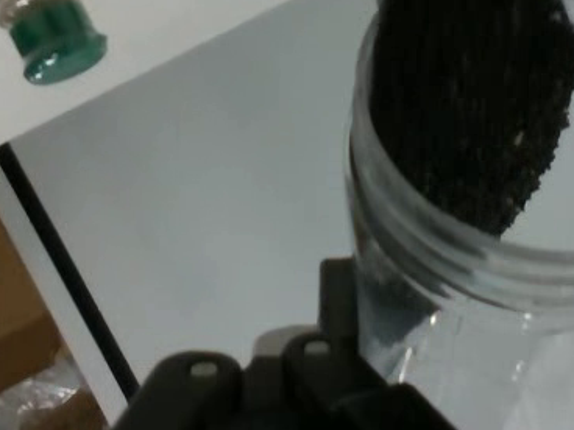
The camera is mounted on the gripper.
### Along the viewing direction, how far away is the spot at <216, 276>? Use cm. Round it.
112 cm

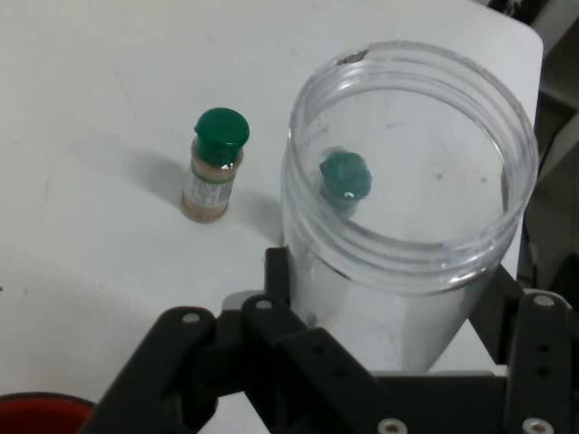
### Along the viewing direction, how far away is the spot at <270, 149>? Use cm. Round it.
54 cm

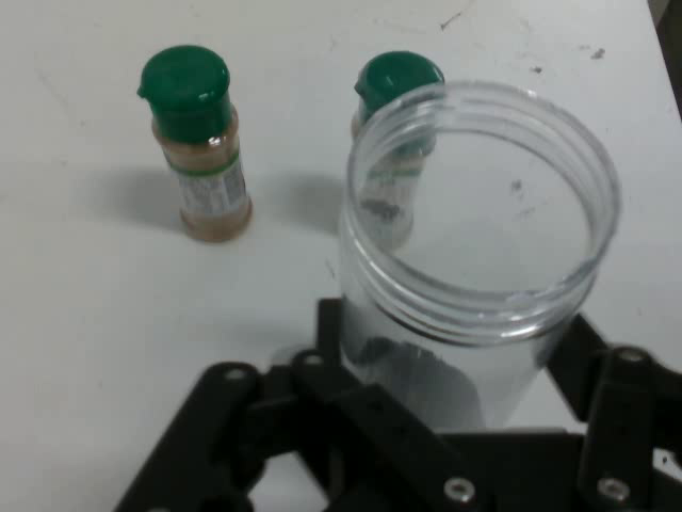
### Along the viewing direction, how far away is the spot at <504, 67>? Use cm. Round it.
42 cm

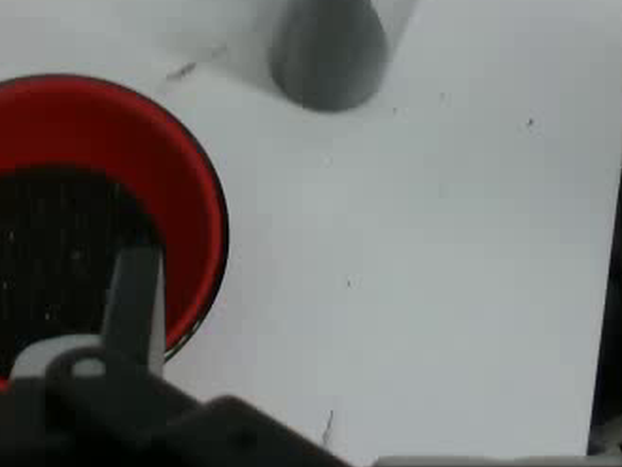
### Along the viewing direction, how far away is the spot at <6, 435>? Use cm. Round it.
13 cm

